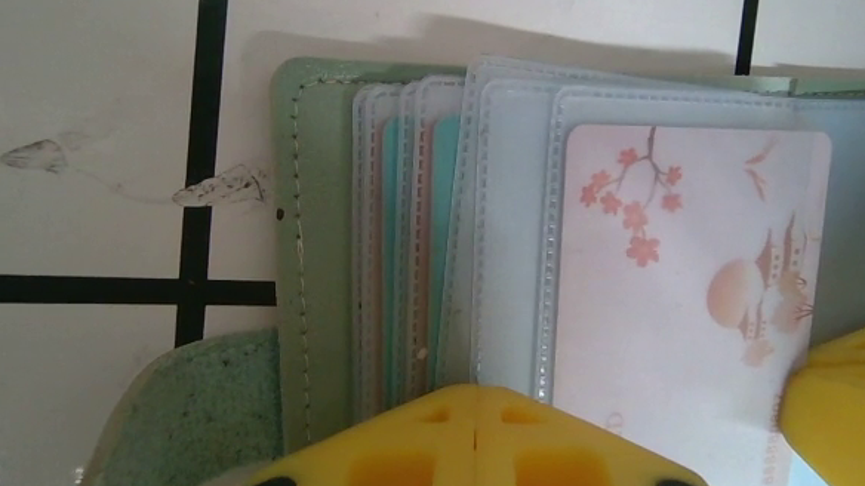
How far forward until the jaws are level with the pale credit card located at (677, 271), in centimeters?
roughly 1.7 centimetres
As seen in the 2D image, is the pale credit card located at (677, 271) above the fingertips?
yes
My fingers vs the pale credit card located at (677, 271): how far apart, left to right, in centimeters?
3.5 centimetres to the right
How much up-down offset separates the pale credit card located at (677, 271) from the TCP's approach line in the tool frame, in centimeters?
1.6 centimetres up
